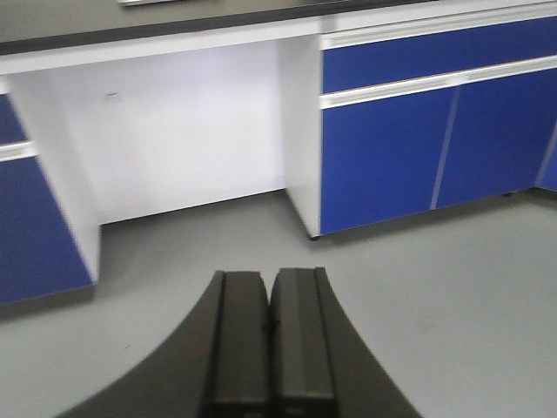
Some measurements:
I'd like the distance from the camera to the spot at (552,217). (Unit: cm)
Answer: 141.1 cm
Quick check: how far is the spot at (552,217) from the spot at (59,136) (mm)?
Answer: 1518 mm
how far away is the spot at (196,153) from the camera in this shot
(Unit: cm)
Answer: 141.0 cm
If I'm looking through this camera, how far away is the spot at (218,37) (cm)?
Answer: 87.4 cm
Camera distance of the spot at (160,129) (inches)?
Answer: 52.2 in
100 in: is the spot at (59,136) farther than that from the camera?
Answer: no
